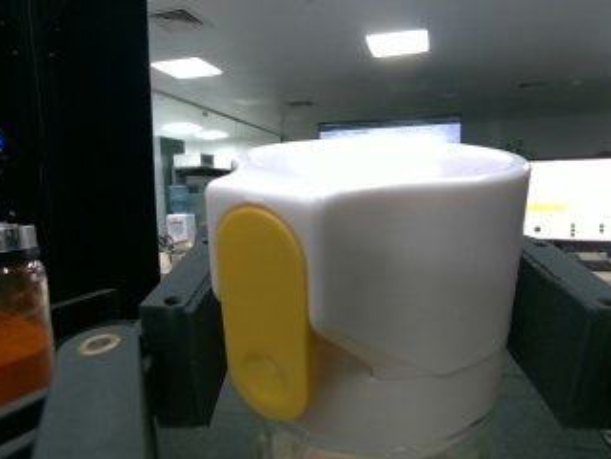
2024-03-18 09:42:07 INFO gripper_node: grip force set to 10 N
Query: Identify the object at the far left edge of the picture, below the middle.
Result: It is a clear container with a silver-coloured cap and orange-red contents.
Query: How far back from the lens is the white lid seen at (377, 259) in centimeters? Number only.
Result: 6
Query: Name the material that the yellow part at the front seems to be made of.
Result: Plastic.
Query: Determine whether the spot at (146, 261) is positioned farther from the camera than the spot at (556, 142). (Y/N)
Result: N
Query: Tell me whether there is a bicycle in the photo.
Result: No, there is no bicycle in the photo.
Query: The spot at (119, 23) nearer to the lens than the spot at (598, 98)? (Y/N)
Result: Y
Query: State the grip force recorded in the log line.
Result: The grip force recorded is 10 N.
